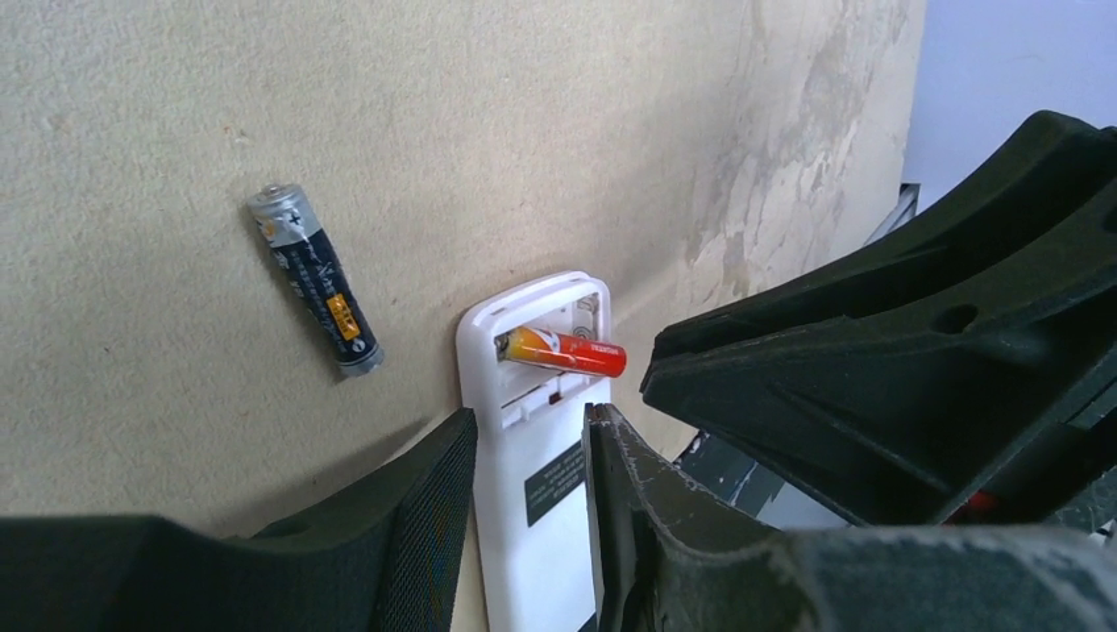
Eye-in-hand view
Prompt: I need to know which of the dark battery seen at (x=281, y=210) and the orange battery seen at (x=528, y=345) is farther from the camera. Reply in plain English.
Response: The orange battery is deeper.

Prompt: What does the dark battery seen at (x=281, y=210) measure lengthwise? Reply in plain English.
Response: Approximately 4 cm.

